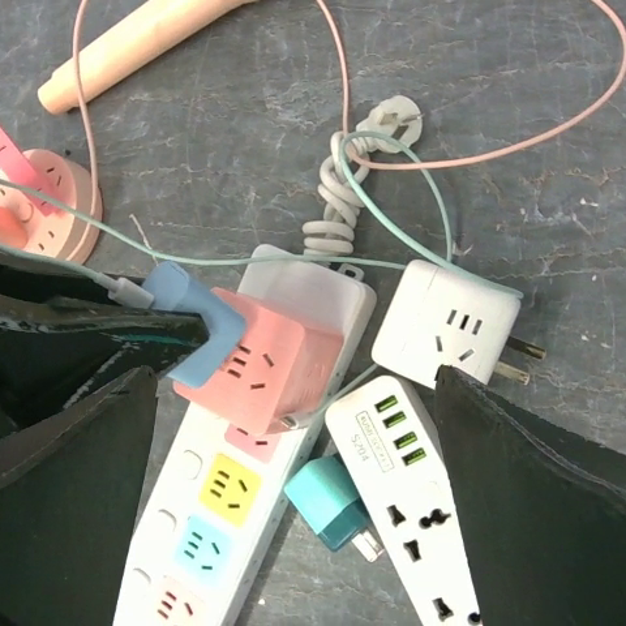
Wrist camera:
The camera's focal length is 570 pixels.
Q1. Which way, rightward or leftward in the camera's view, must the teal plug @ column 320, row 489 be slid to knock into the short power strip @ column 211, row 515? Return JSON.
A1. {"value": "leftward"}

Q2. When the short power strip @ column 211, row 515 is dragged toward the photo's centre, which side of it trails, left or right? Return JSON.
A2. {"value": "left"}

